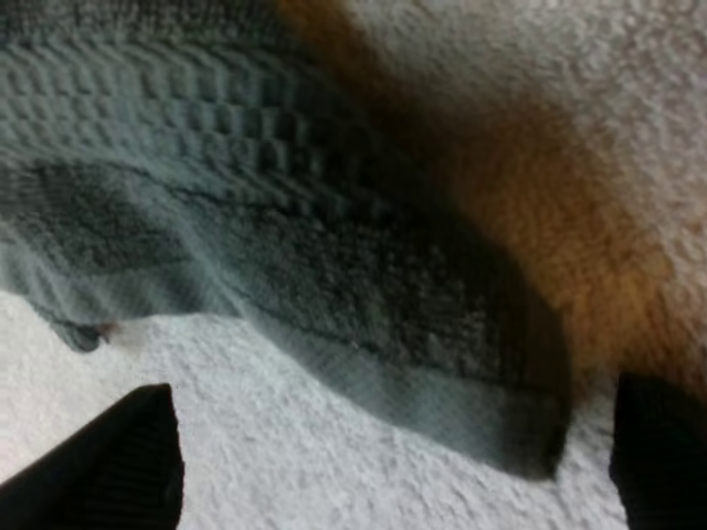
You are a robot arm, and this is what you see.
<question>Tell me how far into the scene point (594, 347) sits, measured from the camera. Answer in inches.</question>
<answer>4.7 in</answer>
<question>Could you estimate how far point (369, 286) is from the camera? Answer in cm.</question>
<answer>12.2 cm</answer>
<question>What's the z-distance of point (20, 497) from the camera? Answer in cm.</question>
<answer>7.3 cm</answer>
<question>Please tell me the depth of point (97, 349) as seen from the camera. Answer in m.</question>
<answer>0.214 m</answer>
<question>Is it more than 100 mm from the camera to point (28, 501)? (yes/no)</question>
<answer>No</answer>
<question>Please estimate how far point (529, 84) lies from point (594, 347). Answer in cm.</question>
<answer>4.8 cm</answer>
